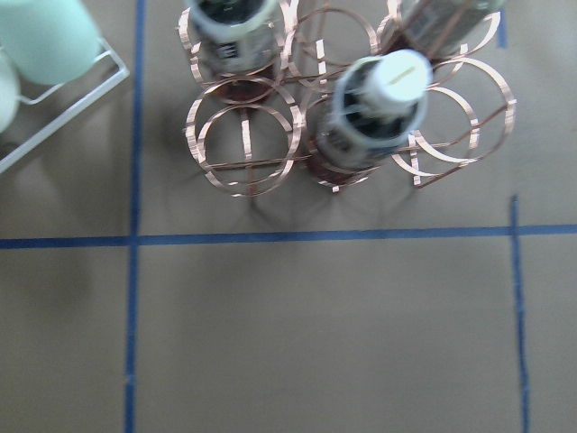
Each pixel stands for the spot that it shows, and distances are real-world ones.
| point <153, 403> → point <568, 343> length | 424 millimeters |
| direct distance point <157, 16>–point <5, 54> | 163 millimeters |
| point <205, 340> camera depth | 415 millimeters |
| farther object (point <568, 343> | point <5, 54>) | point <568, 343> |
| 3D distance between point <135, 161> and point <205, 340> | 194 millimeters |
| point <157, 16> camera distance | 445 millimeters |
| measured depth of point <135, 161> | 429 millimeters |
